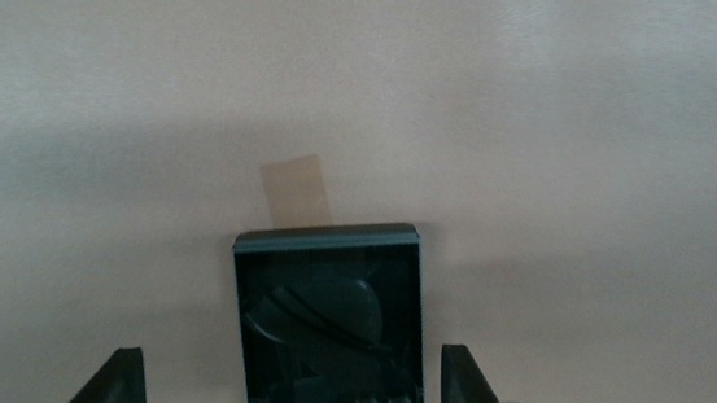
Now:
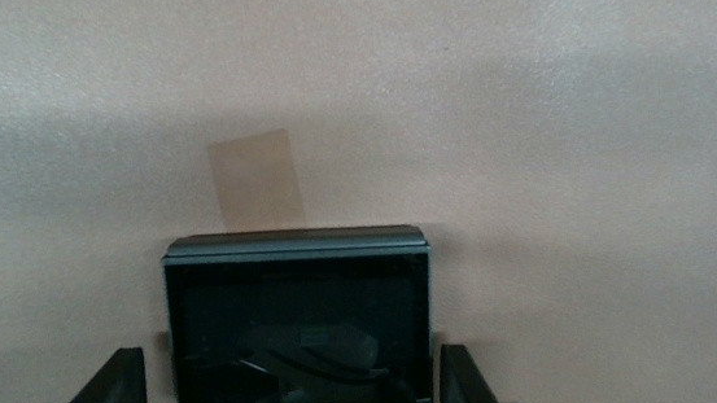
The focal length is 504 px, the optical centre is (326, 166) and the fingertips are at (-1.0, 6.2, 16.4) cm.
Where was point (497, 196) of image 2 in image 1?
[474, 190]
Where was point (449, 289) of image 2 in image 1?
[436, 269]
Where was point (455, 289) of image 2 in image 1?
[441, 269]
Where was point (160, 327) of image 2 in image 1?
[229, 301]
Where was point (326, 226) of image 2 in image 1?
[347, 219]
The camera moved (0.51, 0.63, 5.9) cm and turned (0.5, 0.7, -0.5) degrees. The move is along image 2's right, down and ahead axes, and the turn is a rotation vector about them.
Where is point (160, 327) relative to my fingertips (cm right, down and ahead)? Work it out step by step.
In image 1: (229, 301)
Lens distortion: small
With the camera's turn undone = (229, 301) rotated by (-0.5, -0.7, 0.5) degrees = (221, 305)
Disparity in x = 221 - 160 = 61 px
Pixels from centre = 221 - 326 = -105 px
Depth = (focal length * move right - pixels from centre * move ahead) / disparity = (504 * 0.51 - (-105) * 5.9) / 61 = (257.04 - (-619.5)) / 61 = 876.54 / 61 = 14.4 cm
Right of the camera = (x - centre x) * depth / focal length = (160 - 326) * 14.4 / 504 = -4.7 cm
Down from the camera = (y - centre y) * depth / focal length = (327 - 166) * 14.4 / 504 = 4.6 cm
Offset = (right, down, depth) - fingertips = (-4.7, 4.6, 14.4) - (-1.0, 6.2, 16.4) = (-3.7, -1.6, -2.0) cm
Between the fingers? no
